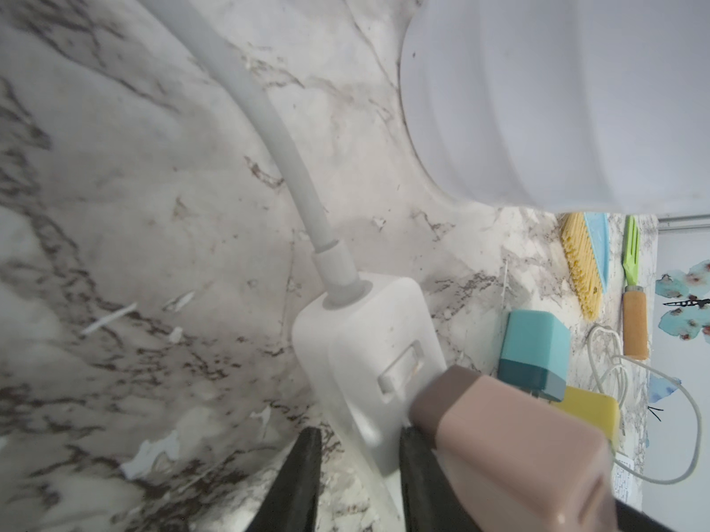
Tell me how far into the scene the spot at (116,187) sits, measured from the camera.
7.1 cm

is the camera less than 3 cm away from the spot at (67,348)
No

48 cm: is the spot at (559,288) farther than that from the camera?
No

